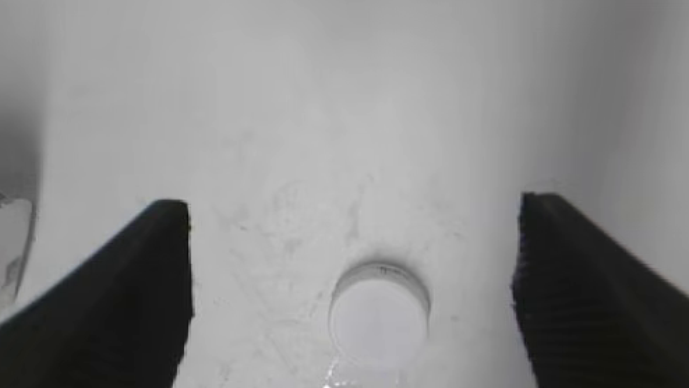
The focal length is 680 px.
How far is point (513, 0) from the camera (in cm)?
24.1
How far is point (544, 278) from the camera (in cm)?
10.5
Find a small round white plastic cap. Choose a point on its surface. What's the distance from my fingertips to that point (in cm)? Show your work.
Where the fingertips would meet: pixel (355, 247), depth ≈ 12.1 cm
Small round white plastic cap: pixel (378, 324), depth ≈ 26.6 cm
Ahead = object depth − fingertip depth = 26.6 − 12.1 = 14.5 cm
Right of the fingertips ≈ 0.7 cm
Down from the fingertips ≈ 6.0 cm
Total distance = √(ahead² + right² + down²) = √(14.5² + 0.7² + 6.0²) = 15.7 cm
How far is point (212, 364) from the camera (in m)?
0.285
